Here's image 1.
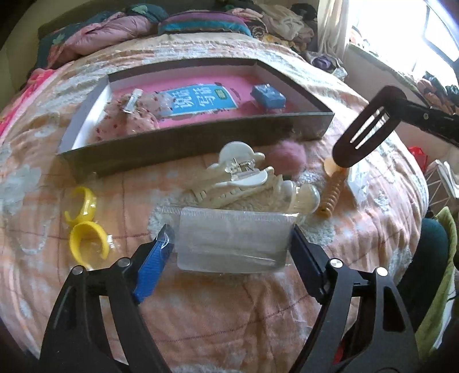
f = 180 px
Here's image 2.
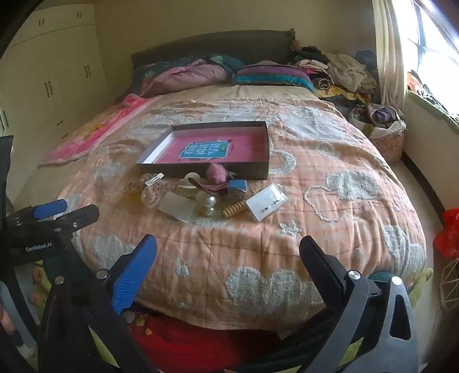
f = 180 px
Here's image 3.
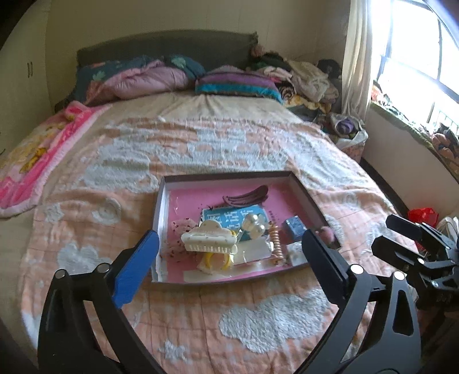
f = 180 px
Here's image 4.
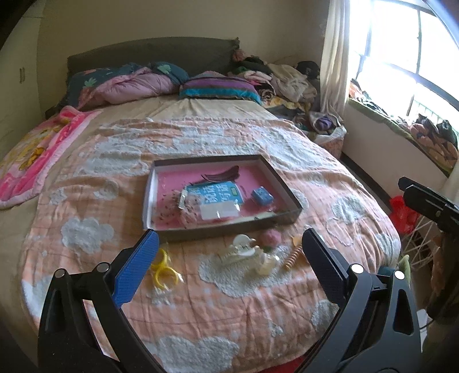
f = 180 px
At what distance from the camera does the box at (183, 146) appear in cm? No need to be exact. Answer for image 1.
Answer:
Its depth is about 15 cm.
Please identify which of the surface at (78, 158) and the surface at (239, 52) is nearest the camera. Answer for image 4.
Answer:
I'd say the surface at (78, 158).
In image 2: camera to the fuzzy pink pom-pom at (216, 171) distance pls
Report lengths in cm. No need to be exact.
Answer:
Close to 31 cm.
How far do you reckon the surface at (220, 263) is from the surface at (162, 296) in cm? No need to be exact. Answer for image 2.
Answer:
~12 cm
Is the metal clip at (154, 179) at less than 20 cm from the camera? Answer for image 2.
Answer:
no
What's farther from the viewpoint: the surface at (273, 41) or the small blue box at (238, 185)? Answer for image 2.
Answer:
That would be the surface at (273, 41).
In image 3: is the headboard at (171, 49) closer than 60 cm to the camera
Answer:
no
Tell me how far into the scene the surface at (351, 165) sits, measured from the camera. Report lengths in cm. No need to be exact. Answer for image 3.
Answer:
About 54 cm from the camera.
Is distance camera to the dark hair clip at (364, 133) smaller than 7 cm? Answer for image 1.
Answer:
no
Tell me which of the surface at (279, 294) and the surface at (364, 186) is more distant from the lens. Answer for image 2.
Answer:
It would be the surface at (364, 186).
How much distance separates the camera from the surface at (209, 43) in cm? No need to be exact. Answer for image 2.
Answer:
The camera is 160 cm from the surface at (209, 43).
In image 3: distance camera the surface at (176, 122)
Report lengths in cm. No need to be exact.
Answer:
About 62 cm from the camera.
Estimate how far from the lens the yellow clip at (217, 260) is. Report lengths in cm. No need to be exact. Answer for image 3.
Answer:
That's 23 cm.
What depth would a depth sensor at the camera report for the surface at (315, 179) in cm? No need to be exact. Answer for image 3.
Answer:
It's 45 cm away.
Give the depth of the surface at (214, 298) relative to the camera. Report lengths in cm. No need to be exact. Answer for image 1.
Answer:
It's about 10 cm away.
